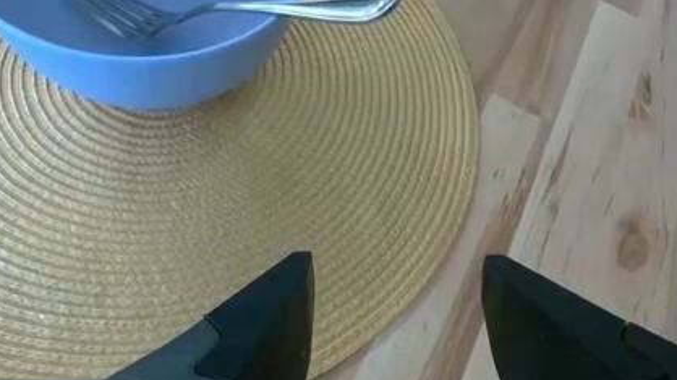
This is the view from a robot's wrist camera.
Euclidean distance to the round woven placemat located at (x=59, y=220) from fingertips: 20.2 centimetres
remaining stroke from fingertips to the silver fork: 20.6 centimetres
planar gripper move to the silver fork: 13.5 centimetres to the left, then 4.7 centimetres up
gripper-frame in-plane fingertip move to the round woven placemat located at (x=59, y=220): 15.1 centimetres to the left, then 4.1 centimetres down
